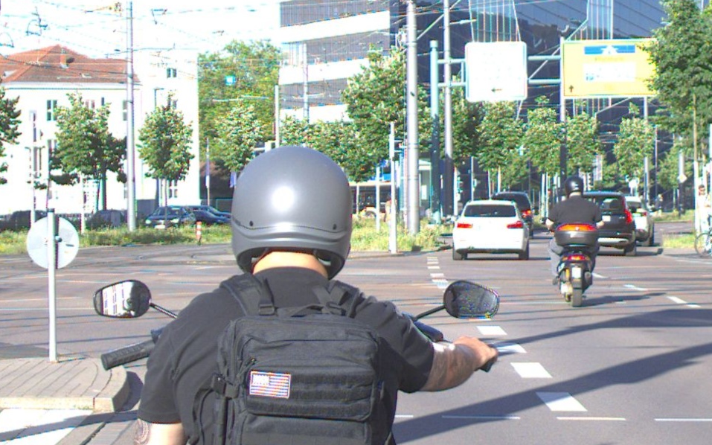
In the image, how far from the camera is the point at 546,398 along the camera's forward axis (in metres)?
18.8

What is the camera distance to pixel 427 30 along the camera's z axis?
7425 cm

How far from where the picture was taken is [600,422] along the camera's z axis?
17.0 metres

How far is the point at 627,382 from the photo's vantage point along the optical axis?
20.3 meters

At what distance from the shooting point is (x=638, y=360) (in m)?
22.5

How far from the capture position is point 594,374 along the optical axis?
21.1 m
